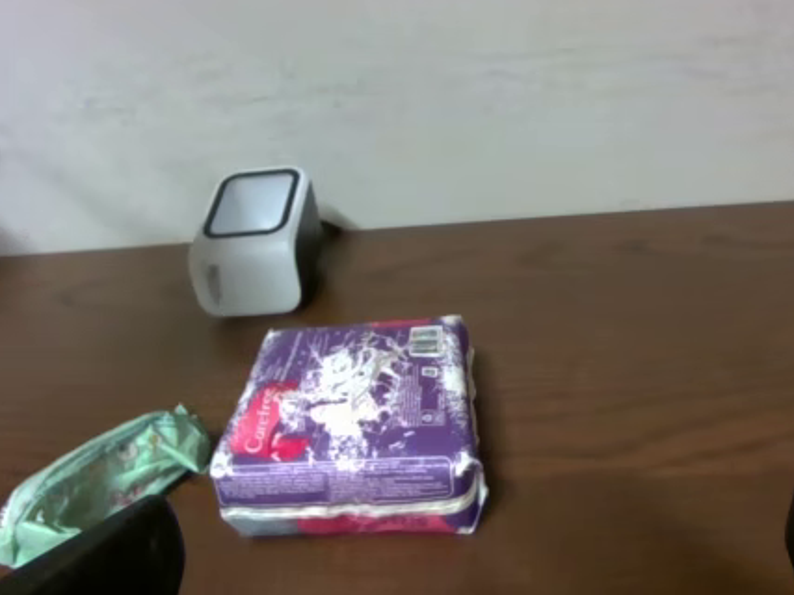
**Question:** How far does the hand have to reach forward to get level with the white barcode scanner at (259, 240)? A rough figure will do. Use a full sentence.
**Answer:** Along where the gripper points, the separation between its tips and the white barcode scanner at (259, 240) is 38 centimeters.

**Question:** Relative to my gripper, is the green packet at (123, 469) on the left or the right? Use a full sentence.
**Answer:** To center on the green packet at (123, 469), the arm must translate left.

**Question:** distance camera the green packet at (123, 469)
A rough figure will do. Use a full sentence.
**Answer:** The green packet at (123, 469) is at a depth of 33 centimeters.

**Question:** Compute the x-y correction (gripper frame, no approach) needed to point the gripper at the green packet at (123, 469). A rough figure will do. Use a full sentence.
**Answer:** To line the gripper up with the green packet at (123, 469) in its own frame, it should move 19 centimeters to the left and 14 centimeters down.

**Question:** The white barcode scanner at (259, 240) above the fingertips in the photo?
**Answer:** Yes.

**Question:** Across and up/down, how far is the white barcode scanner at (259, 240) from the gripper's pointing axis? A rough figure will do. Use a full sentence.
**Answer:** To center the white barcode scanner at (259, 240) on the tool axis, the gripper moves 17 centimeters to the left and 7 centimeters down.

